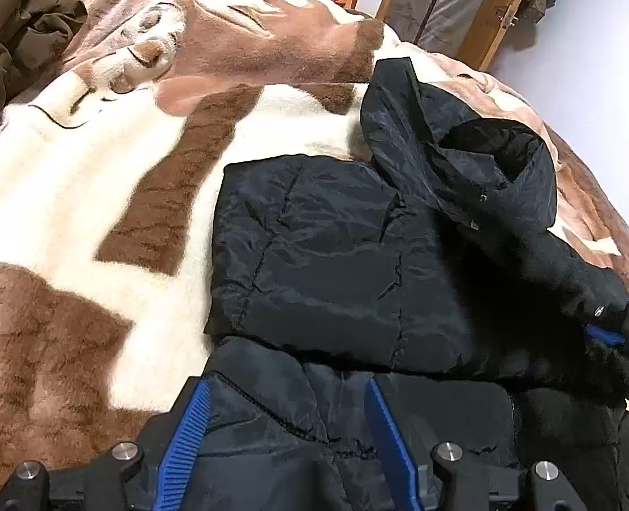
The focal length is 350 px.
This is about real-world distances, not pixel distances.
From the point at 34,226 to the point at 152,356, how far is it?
156mm

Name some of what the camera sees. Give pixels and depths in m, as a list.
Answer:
- black jacket (323, 265): 0.229 m

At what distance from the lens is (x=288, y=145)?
0.385 metres

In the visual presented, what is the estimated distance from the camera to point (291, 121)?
16.52 inches

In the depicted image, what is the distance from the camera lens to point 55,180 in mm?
248

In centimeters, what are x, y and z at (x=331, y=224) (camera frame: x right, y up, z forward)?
(1.2, 2.1, 24.3)

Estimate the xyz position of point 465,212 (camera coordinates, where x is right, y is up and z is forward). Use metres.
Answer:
(0.163, 0.049, 0.350)

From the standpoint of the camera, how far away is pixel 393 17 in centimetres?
234.8

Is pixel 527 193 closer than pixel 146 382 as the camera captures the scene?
No

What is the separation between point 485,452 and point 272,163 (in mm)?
263

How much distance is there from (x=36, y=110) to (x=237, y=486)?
41.2 centimetres

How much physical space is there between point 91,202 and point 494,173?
442 millimetres

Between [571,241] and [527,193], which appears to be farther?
[571,241]

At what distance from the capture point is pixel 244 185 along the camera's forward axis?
0.254 meters

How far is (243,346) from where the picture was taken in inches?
7.41

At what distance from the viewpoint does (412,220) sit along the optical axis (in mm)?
274

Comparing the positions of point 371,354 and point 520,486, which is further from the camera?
point 371,354

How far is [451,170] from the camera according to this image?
35.3cm
